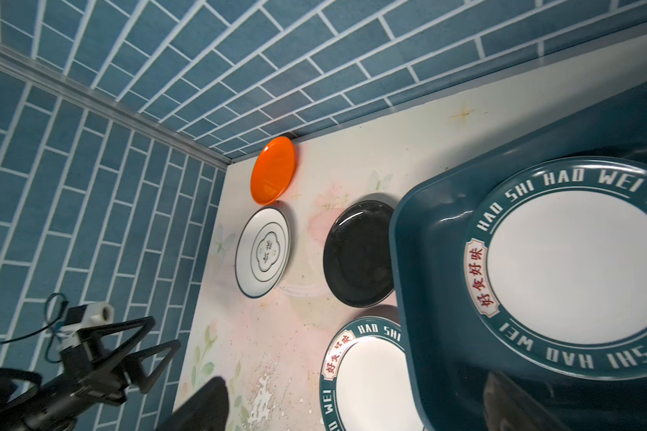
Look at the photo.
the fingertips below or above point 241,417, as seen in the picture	Above.
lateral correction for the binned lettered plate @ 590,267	Right 219 millimetres.
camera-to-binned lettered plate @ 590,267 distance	238 millimetres.
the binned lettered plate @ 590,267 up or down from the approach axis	Down.
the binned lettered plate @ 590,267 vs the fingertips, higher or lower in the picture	Higher.
